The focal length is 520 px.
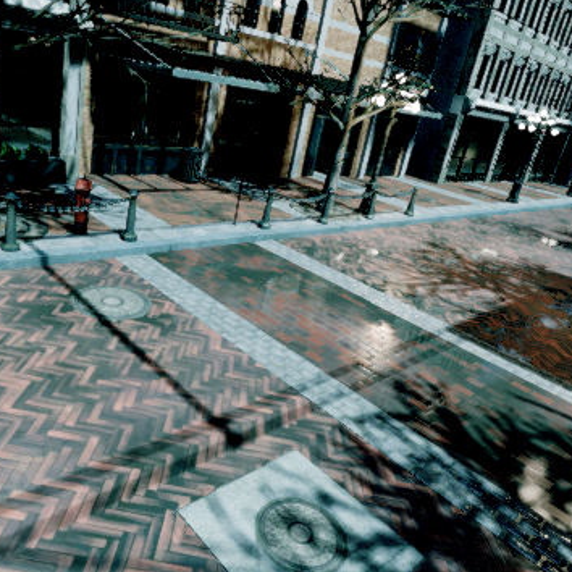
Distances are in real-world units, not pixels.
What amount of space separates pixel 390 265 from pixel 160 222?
188 inches

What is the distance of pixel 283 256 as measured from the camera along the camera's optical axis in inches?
398

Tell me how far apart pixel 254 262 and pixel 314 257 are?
1531mm

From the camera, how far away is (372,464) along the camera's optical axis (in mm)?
4987

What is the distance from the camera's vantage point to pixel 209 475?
14.3ft

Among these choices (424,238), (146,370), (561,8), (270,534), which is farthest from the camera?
(561,8)

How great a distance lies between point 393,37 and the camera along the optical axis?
61.5 feet

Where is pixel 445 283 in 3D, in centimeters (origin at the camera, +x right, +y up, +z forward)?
(309, 7, 1060)

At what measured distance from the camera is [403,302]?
29.7ft

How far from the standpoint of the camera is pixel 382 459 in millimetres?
5084

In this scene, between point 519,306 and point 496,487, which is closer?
point 496,487

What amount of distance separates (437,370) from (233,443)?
3311 mm

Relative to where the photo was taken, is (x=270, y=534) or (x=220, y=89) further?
(x=220, y=89)

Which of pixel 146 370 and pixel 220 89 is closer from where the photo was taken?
pixel 146 370

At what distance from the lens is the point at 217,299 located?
7.58 meters

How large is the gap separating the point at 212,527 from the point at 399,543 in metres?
1.46

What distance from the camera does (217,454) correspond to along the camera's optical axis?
460 cm

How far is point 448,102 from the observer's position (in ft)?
74.4

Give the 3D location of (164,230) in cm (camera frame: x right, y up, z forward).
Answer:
(-235, 108, 964)

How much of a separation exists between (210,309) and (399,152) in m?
17.2

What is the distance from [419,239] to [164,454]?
10.5 metres

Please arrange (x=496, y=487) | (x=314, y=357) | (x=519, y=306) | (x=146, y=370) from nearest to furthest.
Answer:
(x=496, y=487)
(x=146, y=370)
(x=314, y=357)
(x=519, y=306)

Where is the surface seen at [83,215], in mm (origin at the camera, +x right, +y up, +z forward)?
(-3392, 1180, 8275)
